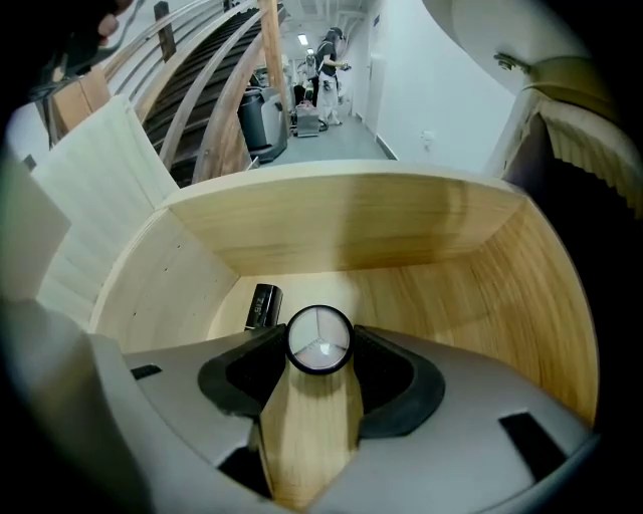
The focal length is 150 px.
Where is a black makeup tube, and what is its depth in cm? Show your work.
Position in the image: (263, 306)
Edges: (250, 305), (279, 311)
Size in pixels = √((279 - 250)² + (311 - 305)²) = 30 px
Physical size ≈ 2.5 cm
Depth = focal length × physical size / size in pixels = 150 × 2.5 / 30 = 12.5 cm
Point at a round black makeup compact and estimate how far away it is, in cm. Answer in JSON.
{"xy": [319, 337], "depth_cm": 9.4}
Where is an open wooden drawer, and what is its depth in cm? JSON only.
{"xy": [352, 226], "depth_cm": 9.2}
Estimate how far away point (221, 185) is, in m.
0.065
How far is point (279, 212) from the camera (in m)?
0.080
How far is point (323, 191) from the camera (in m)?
0.070
